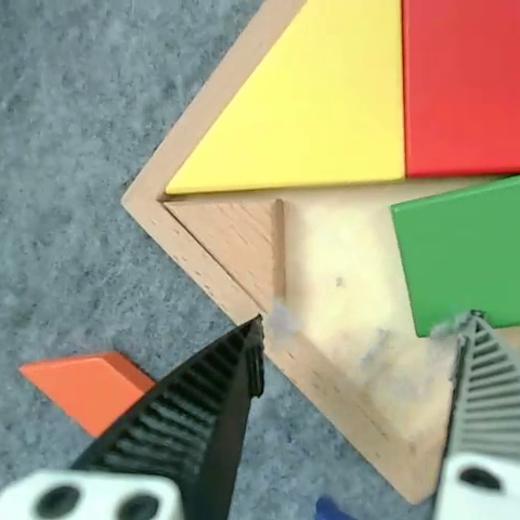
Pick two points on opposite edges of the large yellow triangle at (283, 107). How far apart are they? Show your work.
Real span ≈ 3.9 cm
Edges: (280, 37), (287, 186)
Span in pixels = √((287 − 280)² + (186 − 37)²) = 149 px
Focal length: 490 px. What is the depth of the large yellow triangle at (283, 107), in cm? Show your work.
Distance = focal length × real span / span in pixels = 490 × 3.9 / 149 = 12.8 cm
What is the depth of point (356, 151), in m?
0.126
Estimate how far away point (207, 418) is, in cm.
9.3
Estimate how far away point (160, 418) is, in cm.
9.2
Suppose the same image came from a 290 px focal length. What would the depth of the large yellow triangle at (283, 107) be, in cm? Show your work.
Distance = focal length × real span / span in pixels = 290 × 3.9 / 149 = 7.6 cm
